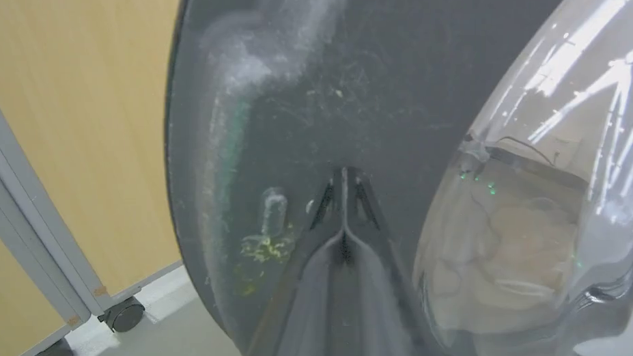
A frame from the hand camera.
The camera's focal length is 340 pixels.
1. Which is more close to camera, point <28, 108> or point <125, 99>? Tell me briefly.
point <28, 108>
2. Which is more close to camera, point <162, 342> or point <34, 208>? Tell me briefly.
point <34, 208>
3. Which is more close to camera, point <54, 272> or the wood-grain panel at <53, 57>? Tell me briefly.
the wood-grain panel at <53, 57>
